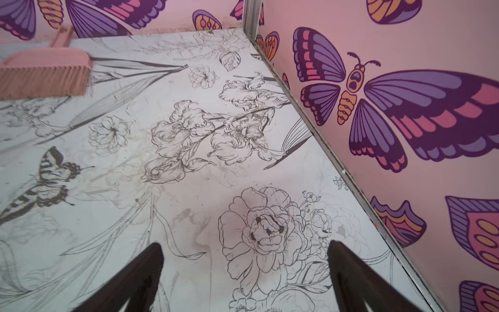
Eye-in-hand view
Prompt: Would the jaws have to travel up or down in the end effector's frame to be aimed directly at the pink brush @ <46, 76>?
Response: up

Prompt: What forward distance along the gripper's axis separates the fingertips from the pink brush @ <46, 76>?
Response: 234 mm

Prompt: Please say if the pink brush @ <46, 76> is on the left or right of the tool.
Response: left

